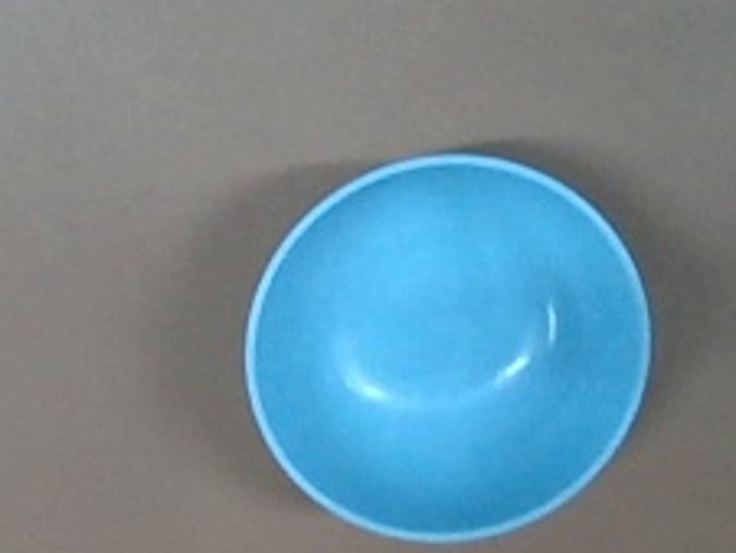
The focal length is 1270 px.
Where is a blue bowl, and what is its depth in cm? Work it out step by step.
Position in the image: (449, 322)
Endpoints: (246, 348), (649, 348)
Apparent size = 649 - 246 = 403 px
Actual size ≈ 13.5 cm
Depth = focal length · actual size / apparent size = 1270 · 13.5 / 403 = 42.5 cm
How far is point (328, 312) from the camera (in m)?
0.458
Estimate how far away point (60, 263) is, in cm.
47.4
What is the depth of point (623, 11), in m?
0.433
